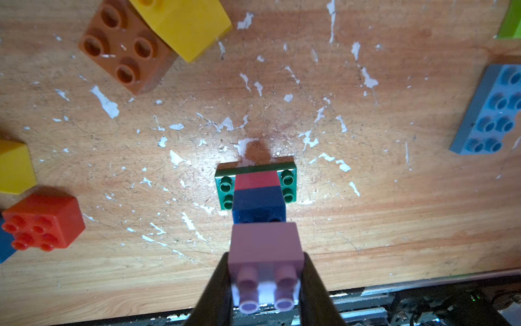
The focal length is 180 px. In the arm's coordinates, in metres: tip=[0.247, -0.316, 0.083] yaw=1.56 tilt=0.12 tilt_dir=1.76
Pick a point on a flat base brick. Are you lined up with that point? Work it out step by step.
Flat base brick: pixel (287, 182)
Spot straight below the gripper: (263, 260)
Offset right in the image ≈ 0.026 m
Offset up in the image ≈ 0.009 m
Image right, in the arm's axes = (cos(yaw), sin(yaw)) = (cos(1.56), sin(1.56)) = (0.011, 1.000)
Image up, in the arm's axes = (-sin(yaw), cos(yaw)) = (-1.000, 0.011)
Move = offset right × image right + offset up × image up = 0.026 × (0.011, 1.000) + 0.009 × (-1.000, 0.011) = (-0.009, 0.026) m
Goal = tip + move = (0.247, -0.316) + (-0.009, 0.026) = (0.238, -0.290) m
Length of the move = √((-0.009)² + 0.026²) = 0.028 m
Lined up (within 0.02 m)? 0.028 ≥ 0.02, so no
